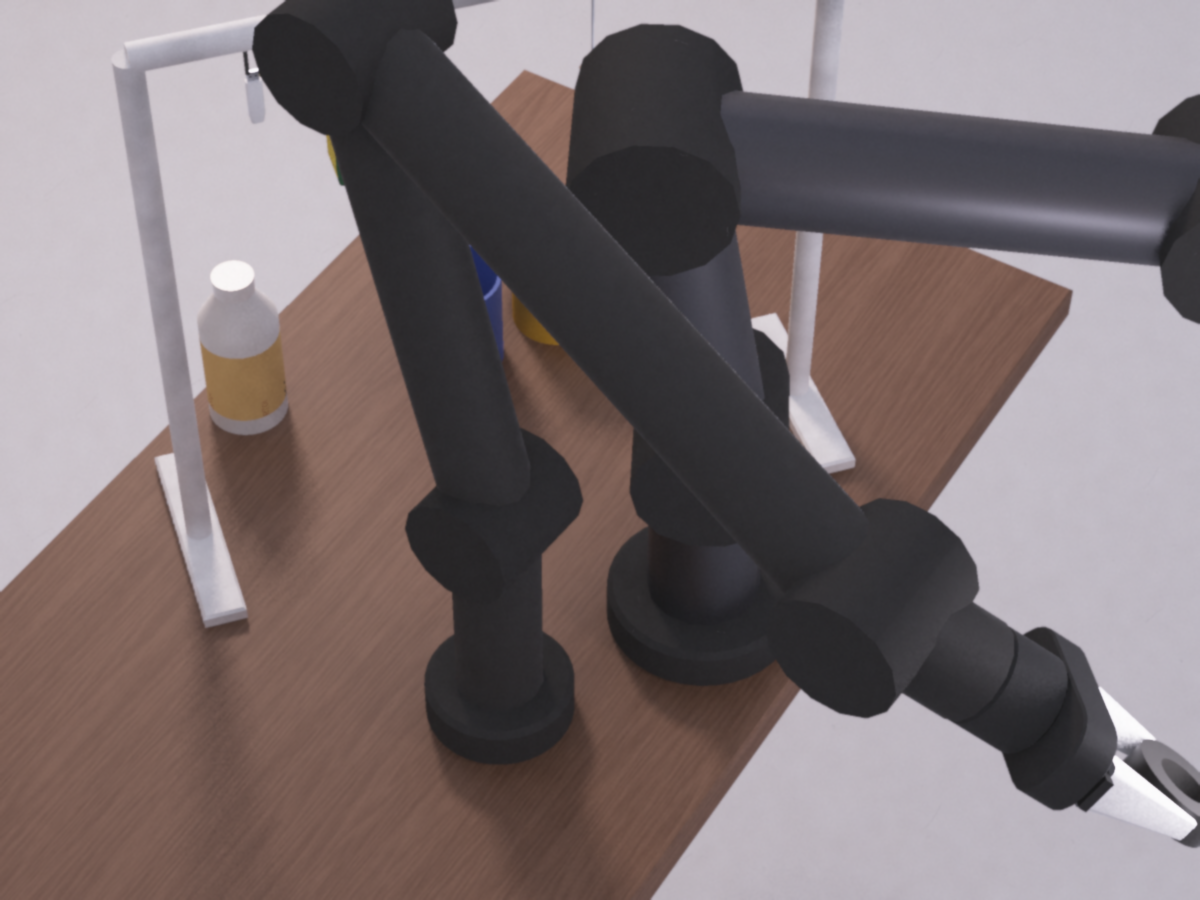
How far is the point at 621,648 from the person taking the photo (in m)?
1.838

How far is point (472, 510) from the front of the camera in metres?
1.618

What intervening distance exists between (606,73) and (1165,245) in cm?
34.1

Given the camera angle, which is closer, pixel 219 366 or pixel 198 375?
pixel 219 366

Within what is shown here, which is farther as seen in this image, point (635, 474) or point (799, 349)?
point (799, 349)

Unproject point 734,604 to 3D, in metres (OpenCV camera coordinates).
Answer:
(0.090, 0.104, 1.808)

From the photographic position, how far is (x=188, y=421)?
71.16 inches

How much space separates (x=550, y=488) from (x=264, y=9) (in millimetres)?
1937

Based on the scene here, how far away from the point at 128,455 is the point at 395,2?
61.62 inches

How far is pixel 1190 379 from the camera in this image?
3013 millimetres

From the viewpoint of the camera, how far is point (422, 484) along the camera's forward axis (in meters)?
1.947

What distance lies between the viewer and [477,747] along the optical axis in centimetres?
176.2

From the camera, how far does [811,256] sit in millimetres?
1891

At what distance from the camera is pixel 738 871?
8.402 ft

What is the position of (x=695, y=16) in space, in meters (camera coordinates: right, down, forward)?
(0.122, -0.555, 3.449)

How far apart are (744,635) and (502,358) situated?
0.341m

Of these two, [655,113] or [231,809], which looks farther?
[231,809]
